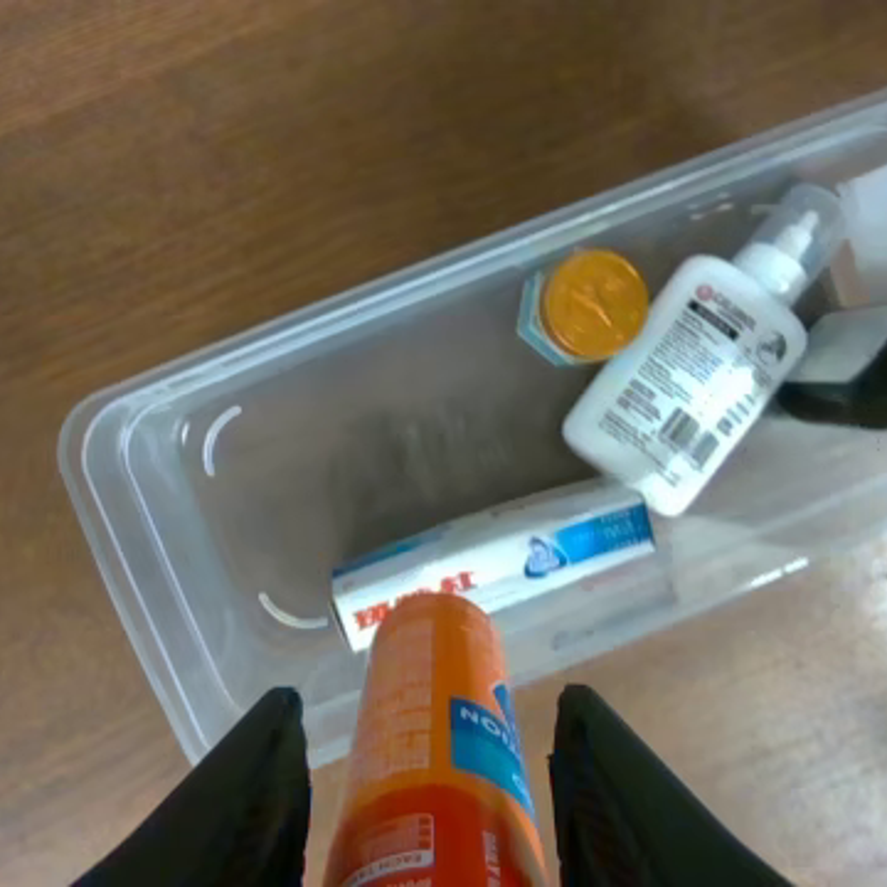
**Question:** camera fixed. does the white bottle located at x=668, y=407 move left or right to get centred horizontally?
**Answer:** left

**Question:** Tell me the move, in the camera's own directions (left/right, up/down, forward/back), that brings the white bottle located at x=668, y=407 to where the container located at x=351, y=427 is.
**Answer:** left by 12.8 centimeters, down by 0.7 centimeters, forward by 2.6 centimeters

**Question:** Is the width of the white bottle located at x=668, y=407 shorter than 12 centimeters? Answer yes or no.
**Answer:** yes

